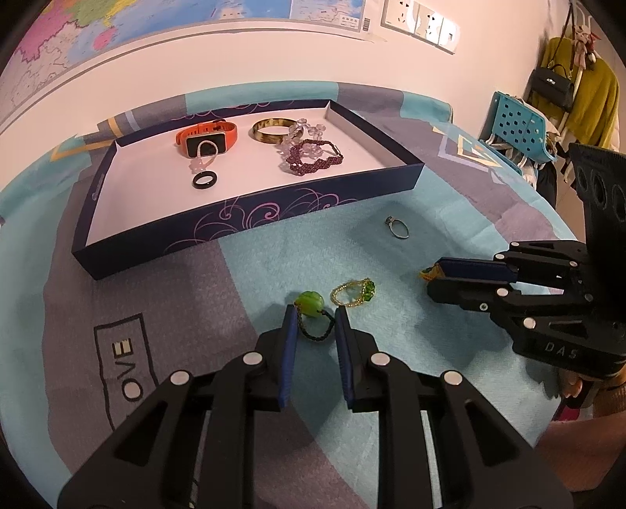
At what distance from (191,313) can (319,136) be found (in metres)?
0.211

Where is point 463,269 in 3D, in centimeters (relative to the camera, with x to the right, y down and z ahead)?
(9.9, 1.1, 13.7)

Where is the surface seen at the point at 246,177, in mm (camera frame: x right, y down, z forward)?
(-60, -67, 200)

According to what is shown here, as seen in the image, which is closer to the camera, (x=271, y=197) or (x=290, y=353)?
(x=290, y=353)

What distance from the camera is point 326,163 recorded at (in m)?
0.228

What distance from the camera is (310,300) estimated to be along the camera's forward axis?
0.411 ft

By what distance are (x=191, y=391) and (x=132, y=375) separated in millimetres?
69

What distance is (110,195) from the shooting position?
163mm

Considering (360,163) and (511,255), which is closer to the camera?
(511,255)

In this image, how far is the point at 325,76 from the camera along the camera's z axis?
0.339 meters

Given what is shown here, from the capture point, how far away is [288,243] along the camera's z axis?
0.531 ft

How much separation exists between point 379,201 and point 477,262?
102 mm

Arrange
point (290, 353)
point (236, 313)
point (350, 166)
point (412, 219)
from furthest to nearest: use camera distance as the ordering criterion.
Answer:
point (350, 166), point (412, 219), point (236, 313), point (290, 353)

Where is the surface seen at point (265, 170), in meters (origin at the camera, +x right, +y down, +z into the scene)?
(-0.045, -0.076, 0.210)

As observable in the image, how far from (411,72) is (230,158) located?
458mm

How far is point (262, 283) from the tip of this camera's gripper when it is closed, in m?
0.036

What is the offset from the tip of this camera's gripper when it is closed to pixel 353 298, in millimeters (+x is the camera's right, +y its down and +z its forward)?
(23, -7, 10)

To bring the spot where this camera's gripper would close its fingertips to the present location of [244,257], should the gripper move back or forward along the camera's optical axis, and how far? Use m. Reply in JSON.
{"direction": "forward", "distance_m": 0.019}

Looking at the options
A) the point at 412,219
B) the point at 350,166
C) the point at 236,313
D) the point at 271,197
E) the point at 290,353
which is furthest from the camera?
the point at 350,166

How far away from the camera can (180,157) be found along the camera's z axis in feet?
0.693

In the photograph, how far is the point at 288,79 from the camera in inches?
12.50

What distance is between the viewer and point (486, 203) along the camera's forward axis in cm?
23.8

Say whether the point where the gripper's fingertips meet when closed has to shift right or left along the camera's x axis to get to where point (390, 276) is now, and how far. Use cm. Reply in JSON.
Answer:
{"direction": "right", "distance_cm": 5.1}

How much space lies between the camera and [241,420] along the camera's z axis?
2.02 inches

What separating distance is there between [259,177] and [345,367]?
0.174 m

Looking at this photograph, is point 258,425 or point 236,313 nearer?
point 258,425

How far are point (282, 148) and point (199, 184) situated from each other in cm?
9.6
